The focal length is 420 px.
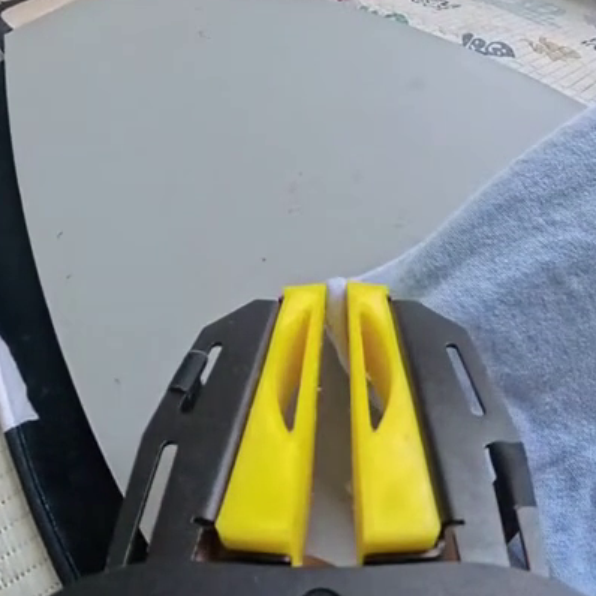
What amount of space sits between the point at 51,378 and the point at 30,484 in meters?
0.058

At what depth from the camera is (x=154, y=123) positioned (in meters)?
0.342

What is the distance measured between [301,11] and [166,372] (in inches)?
19.64

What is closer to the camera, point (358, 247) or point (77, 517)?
point (77, 517)

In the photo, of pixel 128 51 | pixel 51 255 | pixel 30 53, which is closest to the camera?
pixel 51 255

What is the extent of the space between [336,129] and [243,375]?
0.255 metres

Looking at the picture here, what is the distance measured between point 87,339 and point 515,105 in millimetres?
359

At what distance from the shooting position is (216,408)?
0.084 metres

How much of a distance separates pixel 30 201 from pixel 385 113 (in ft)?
0.970

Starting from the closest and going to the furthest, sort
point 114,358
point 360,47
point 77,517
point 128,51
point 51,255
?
point 77,517
point 114,358
point 51,255
point 360,47
point 128,51

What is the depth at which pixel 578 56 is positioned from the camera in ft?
1.229

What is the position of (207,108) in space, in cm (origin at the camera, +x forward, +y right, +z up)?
(34.3, -8.2, 16.4)

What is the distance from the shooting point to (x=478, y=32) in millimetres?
414

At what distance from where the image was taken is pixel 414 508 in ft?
0.211

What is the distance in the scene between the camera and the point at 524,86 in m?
0.319

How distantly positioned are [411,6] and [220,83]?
307 millimetres

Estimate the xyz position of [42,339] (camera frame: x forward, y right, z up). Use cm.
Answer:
(22.4, -15.1, -2.5)

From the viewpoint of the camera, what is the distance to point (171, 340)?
0.211 metres

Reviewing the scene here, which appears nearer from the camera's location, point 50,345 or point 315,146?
point 50,345

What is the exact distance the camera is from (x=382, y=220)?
0.240 meters

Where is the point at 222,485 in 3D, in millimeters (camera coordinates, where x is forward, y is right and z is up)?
(70, -14, -33)

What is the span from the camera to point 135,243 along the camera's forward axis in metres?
0.256
